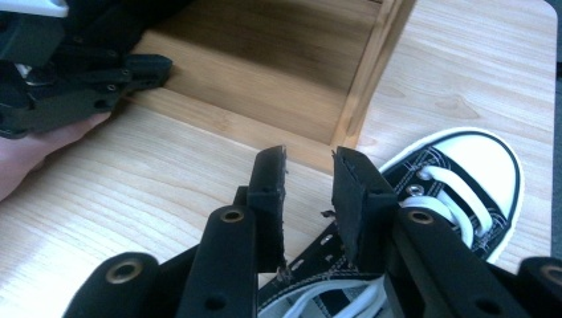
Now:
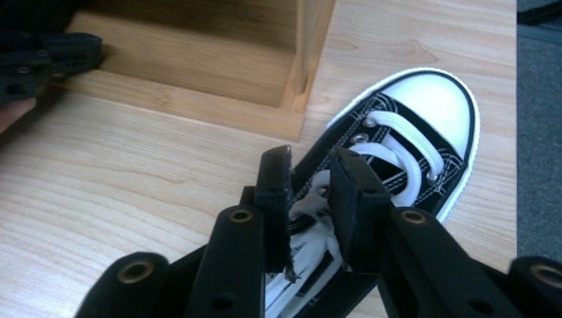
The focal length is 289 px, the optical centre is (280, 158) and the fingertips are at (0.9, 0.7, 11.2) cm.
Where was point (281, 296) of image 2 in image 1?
out of view
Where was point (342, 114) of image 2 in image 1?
[394, 161]
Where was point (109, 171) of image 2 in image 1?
[166, 185]
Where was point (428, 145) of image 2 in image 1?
[479, 203]
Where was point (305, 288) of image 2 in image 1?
out of view
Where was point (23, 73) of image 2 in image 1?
[111, 90]
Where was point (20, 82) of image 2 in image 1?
[106, 98]
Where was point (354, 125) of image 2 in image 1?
[408, 175]
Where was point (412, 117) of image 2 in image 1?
[465, 175]
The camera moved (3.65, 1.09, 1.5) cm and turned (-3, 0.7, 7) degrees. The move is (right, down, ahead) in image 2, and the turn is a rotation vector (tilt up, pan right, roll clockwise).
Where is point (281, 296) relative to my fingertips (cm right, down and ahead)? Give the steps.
Match in image 1: out of view, so can't triangulate
Estimated depth ~ 12.3 cm
Right of the camera = (x - centre x) * depth / focal length = (281 - 280) * 12.3 / 289 = 0.0 cm
Down from the camera = (y - centre y) * depth / focal length = (296 - 158) * 12.3 / 289 = 5.9 cm
From the fingertips = (right, down, depth) - fingertips = (0.0, 5.9, 12.3) - (0.9, 0.7, 11.2) = (-0.9, 5.2, 1.1) cm
Between the fingers? no
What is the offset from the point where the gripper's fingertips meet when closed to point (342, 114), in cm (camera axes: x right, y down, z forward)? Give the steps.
Match in image 1: (394, 161)
Lens distortion: small
Corrected for the turn = (394, 161) rotated by (3, -0.7, -7) degrees = (389, 132)
Shift in x = 389 - 342 = 47 px
Pixels from centre = 389 - 280 = 109 px
Depth = (focal length * move right - pixels from centre * move ahead) / shift = (289 * 3.65 - 109 * 1.5) / 47 = (1054.85 - 163.5) / 47 = 891.35 / 47 = 19.0 cm
Right of the camera = (x - centre x) * depth / focal length = (342 - 280) * 19.0 / 289 = 4.1 cm
Down from the camera = (y - centre y) * depth / focal length = (114 - 158) * 19.0 / 289 = -2.9 cm
From the fingertips = (right, down, depth) - fingertips = (4.1, -2.9, 19.0) - (0.9, 0.7, 11.2) = (3.2, -3.6, 7.8) cm
Between the fingers? no
